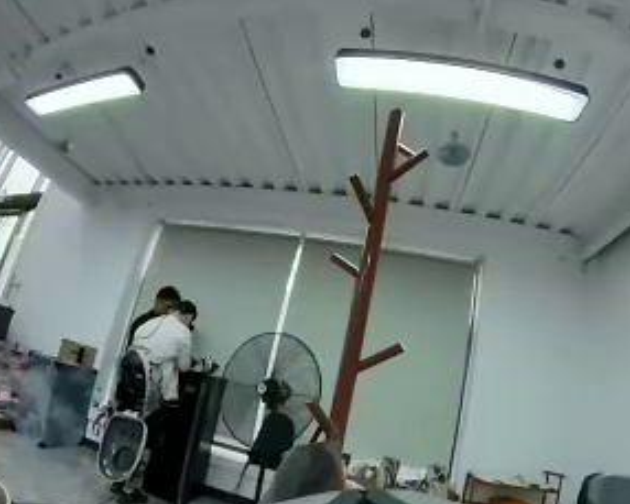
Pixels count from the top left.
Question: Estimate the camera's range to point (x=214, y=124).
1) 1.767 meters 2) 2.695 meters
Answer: 2) 2.695 meters

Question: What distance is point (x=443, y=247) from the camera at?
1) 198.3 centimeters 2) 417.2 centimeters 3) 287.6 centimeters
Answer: 3) 287.6 centimeters

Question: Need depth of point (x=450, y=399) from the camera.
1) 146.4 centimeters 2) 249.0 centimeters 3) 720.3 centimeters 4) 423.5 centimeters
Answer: 2) 249.0 centimeters

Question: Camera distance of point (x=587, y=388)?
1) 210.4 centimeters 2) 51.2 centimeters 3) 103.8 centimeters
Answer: 1) 210.4 centimeters

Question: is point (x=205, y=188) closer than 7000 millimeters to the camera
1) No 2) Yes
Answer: 2) Yes

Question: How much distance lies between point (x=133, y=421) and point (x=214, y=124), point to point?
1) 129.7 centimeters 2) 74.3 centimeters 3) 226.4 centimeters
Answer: 3) 226.4 centimeters

